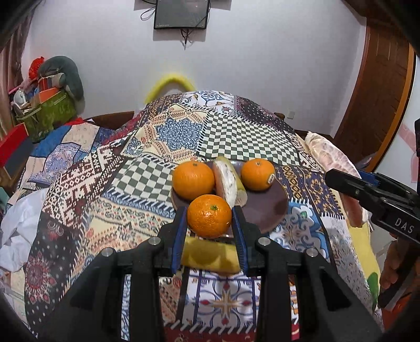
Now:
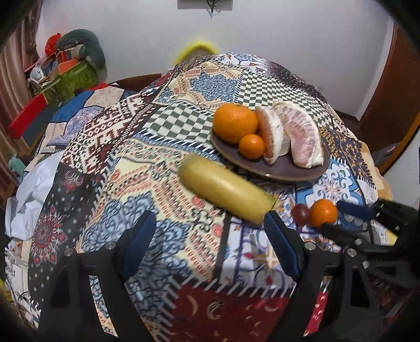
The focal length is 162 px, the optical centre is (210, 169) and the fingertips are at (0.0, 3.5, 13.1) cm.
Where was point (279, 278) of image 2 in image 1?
[234, 319]
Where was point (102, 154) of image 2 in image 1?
[77, 208]
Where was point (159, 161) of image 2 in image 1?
[126, 222]
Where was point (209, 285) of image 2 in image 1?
[173, 325]
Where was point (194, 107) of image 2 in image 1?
[158, 160]
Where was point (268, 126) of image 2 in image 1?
[222, 185]
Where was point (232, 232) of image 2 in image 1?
[190, 284]
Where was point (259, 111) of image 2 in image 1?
[215, 168]
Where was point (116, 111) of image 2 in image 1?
[87, 163]
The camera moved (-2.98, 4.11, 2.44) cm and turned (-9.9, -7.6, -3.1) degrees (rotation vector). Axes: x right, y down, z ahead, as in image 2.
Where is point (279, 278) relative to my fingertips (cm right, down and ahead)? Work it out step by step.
Match in image 1: (234, 319)
Lens distortion: too large to triangulate
Estimated depth ≈ 11.8 cm
Right of the camera ≈ 6.6 cm
Down from the camera ≈ 10.4 cm
Offset = (right, down, depth) − fingertips = (6.6, 10.4, 11.8) − (0.0, 3.5, 13.1) = (6.6, 6.9, -1.3) cm
Between the fingers? no
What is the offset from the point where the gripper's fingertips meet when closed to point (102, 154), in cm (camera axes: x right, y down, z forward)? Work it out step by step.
Match in image 1: (77, 208)
Lens distortion: too large to triangulate
Estimated depth ≈ 21.1 cm
Right of the camera ≈ -16.9 cm
Down from the camera ≈ -2.4 cm
Offset = (right, down, depth) − fingertips = (-16.9, -2.4, 21.1) − (0.0, 3.5, 13.1) = (-16.9, -5.9, 8.0) cm
Between the fingers? no
